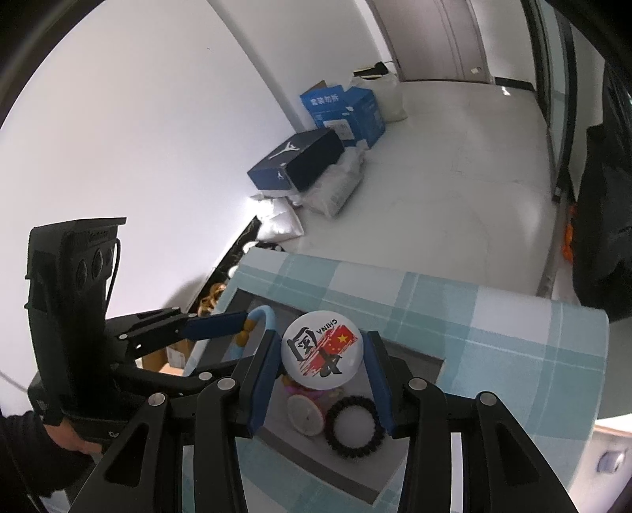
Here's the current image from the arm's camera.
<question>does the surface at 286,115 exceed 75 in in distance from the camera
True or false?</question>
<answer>False.</answer>
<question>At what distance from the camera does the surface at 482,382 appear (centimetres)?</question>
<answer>14.1</answer>
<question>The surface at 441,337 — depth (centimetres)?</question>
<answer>17.5</answer>
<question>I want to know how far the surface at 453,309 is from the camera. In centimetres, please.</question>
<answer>18.1</answer>
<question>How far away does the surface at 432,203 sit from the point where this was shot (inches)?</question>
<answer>31.0</answer>
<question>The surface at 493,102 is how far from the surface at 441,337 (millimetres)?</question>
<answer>1741</answer>
